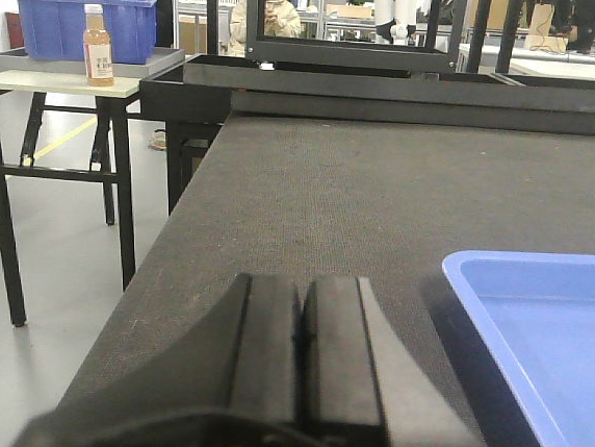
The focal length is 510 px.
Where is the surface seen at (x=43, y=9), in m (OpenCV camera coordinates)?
(-0.634, -0.532, 1.256)

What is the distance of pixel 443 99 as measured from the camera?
3.032 ft

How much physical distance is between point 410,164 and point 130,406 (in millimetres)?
702

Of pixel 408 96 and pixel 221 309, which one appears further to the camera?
pixel 408 96

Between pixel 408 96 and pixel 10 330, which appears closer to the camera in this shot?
pixel 408 96

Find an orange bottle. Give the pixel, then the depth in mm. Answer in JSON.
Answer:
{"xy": [99, 45], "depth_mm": 1173}

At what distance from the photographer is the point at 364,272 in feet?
1.428

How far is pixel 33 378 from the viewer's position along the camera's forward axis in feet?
4.795

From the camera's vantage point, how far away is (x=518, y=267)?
15.62 inches

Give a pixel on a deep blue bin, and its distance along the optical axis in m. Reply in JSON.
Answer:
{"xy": [56, 31], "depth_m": 1.272}

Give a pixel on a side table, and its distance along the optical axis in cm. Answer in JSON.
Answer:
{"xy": [55, 78], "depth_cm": 123.4}

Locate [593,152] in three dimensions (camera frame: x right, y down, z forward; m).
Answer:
(0.484, -0.116, 0.846)

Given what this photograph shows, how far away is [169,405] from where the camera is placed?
0.066 metres

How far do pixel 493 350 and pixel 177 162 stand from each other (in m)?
1.115

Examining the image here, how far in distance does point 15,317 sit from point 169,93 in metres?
0.953

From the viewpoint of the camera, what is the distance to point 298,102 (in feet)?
3.004

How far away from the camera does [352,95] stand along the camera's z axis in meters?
0.929

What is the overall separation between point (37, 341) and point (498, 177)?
4.815ft

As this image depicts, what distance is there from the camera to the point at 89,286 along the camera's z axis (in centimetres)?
189.6
